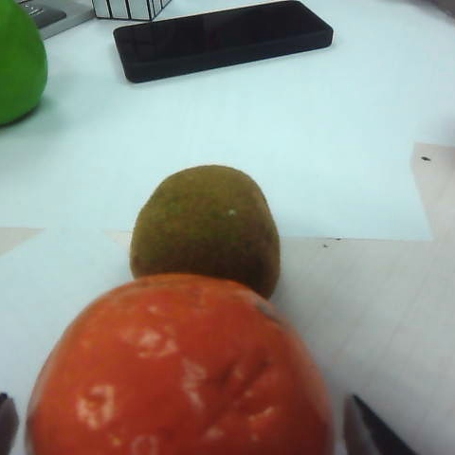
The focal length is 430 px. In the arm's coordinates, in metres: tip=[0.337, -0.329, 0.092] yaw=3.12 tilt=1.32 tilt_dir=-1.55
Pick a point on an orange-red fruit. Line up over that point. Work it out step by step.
Orange-red fruit: pixel (181, 374)
Spot straight below the gripper: (176, 400)
Offset right in the image ≈ 0.004 m
Offset up in the image ≈ -0.003 m
Image right, in the arm's axes = (cos(yaw), sin(yaw)) = (cos(3.12), sin(3.12)) = (-1.000, 0.022)
Image up, in the arm's axes = (-sin(yaw), cos(yaw)) = (-0.022, -1.000)
Move = offset right * image right + offset up * image up = 0.004 * (-1.000, 0.022) + (-0.003) * (-0.022, -1.000) = (-0.004, 0.003) m
Goal = tip + move = (0.337, -0.329) + (-0.004, 0.003) = (0.333, -0.326) m
Distance to move = sqrt((-0.004)^2 + 0.003^2) = 0.005 m
Lined up before moving (within 0.02 m)? 0.005 < 0.02, so yes
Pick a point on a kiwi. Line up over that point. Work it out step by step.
Kiwi: pixel (207, 230)
Spot straight below the gripper: (176, 400)
Offset right in the image ≈ 0.003 m
Offset up in the image ≈ 0.063 m
Image right, in the arm's axes = (cos(yaw), sin(yaw)) = (cos(3.12), sin(3.12)) = (-1.000, 0.022)
Image up, in the arm's axes = (-sin(yaw), cos(yaw)) = (-0.022, -1.000)
Move = offset right * image right + offset up * image up = 0.003 * (-1.000, 0.022) + 0.063 * (-0.022, -1.000) = (-0.004, -0.063) m
Goal = tip + move = (0.337, -0.329) + (-0.004, -0.063) = (0.333, -0.392) m
Distance to move = sqrt((-0.004)^2 + (-0.063)^2) = 0.063 m
Lined up before moving (within 0.02 m)? 0.063 >= 0.02, so no
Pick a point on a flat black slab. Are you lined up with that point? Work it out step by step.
Flat black slab: pixel (223, 38)
Spot straight below the gripper: (176, 400)
Offset right in the image ≈ 0.002 m
Offset up in the image ≈ 0.309 m
Image right, in the arm's axes = (cos(yaw), sin(yaw)) = (cos(3.12), sin(3.12)) = (-1.000, 0.022)
Image up, in the arm's axes = (-sin(yaw), cos(yaw)) = (-0.022, -1.000)
Move = offset right * image right + offset up * image up = 0.002 * (-1.000, 0.022) + 0.309 * (-0.022, -1.000) = (-0.009, -0.309) m
Goal = tip + move = (0.337, -0.329) + (-0.009, -0.309) = (0.328, -0.638) m
Distance to move = sqrt((-0.009)^2 + (-0.309)^2) = 0.309 m
Lined up (within 0.02 m)? 0.309 >= 0.02, so no
